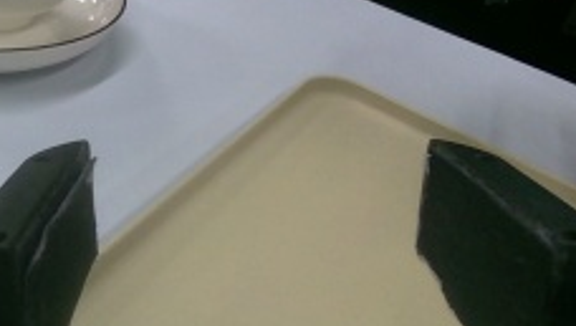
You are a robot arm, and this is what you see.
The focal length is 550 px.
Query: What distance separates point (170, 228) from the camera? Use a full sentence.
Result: Point (170, 228) sits 23.3 cm from the camera.
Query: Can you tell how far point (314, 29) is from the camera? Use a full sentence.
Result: The z-distance from the camera to point (314, 29) is 46.9 cm.
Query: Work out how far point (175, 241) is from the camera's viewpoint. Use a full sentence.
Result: In camera coordinates, point (175, 241) has a depth of 22.8 cm.
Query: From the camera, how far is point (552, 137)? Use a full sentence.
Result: Measured from the camera, point (552, 137) is 43.8 cm away.
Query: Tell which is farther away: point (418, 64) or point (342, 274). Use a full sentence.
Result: For point (418, 64) versus point (342, 274), the deeper object is point (418, 64).
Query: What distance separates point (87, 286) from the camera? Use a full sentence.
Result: The photo places point (87, 286) at a depth of 19.5 cm.
